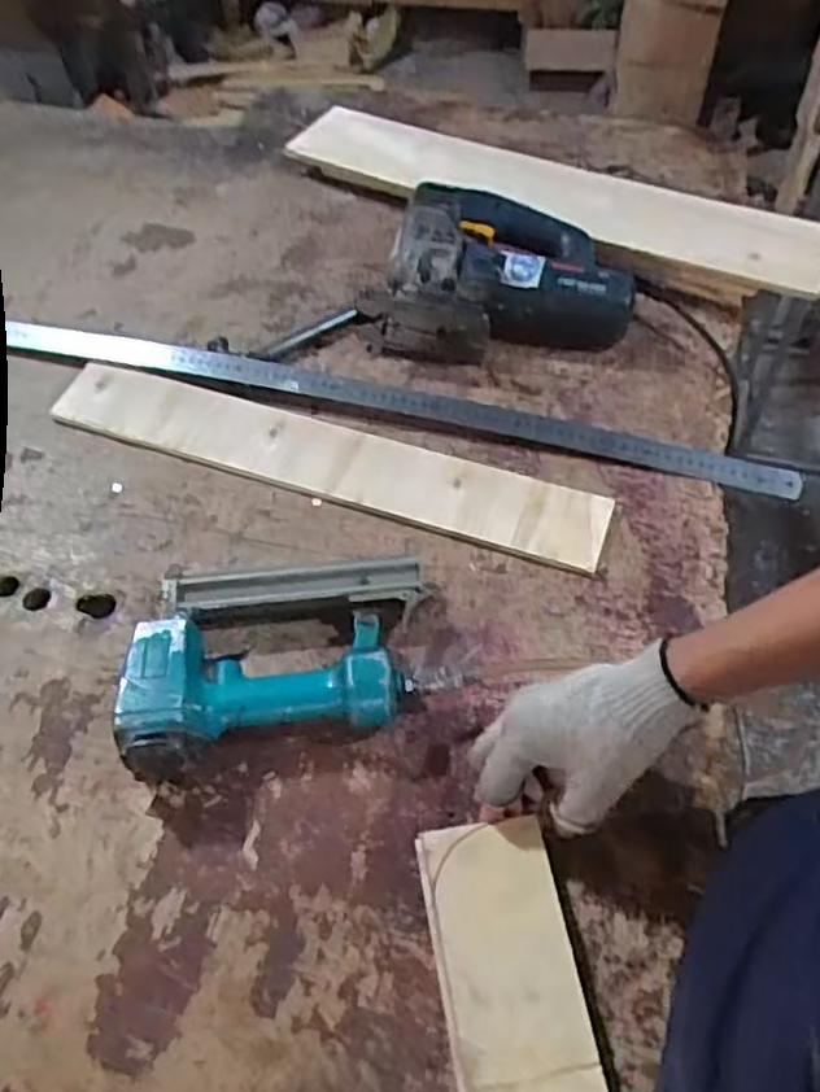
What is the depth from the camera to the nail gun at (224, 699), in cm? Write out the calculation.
Edge pixels: (112, 711), (415, 685)
Actual size parallel to the image plane ≈ 23.2 cm
Apparent size = sqrt((415 - 112)^2 + (711 - 685)^2) = 304 px
Focal length ≈ 840 px
Depth = focal length * actual size / apparent size = 840 * 23.2 / 304 = 64.1 cm
